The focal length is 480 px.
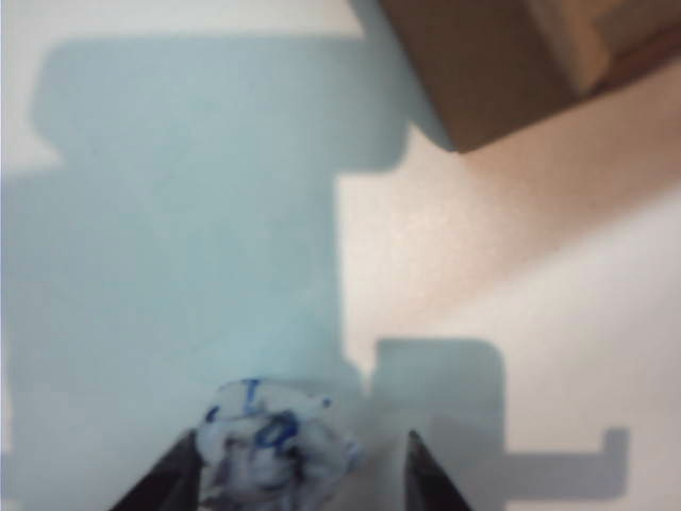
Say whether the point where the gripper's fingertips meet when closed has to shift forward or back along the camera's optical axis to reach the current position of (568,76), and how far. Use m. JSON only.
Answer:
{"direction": "back", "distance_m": 0.046}

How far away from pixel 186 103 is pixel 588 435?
0.126 m

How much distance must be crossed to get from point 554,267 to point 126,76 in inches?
4.31

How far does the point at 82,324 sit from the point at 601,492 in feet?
0.450

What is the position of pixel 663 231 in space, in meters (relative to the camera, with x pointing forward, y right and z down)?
(0.114, 0.074, -0.006)

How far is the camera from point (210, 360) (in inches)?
4.75

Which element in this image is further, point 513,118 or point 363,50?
point 363,50

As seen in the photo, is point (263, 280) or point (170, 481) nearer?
point (170, 481)

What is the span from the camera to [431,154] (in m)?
0.112

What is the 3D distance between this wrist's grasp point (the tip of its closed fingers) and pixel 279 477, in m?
0.013

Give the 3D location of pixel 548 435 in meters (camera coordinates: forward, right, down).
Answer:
(0.122, 0.050, 0.045)

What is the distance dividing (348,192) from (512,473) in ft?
0.269

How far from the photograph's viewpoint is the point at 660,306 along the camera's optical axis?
0.116 metres

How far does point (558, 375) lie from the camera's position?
0.119 m

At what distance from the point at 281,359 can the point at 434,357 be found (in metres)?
0.038

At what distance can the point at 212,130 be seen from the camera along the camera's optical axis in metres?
0.113

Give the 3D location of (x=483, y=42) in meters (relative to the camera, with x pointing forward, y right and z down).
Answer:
(0.062, 0.017, -0.027)

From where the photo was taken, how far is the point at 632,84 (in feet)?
0.359

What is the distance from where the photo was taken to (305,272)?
11.7 centimetres

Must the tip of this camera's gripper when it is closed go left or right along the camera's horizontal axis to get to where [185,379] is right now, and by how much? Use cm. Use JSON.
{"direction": "left", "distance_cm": 3.2}

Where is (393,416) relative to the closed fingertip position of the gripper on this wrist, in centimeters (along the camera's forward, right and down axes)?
(2.7, 2.0, 0.2)

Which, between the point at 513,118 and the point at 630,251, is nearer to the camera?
the point at 513,118

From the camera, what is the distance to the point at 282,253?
11.6cm

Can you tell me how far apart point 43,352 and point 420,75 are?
0.370 feet

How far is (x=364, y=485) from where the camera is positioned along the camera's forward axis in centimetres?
12.4
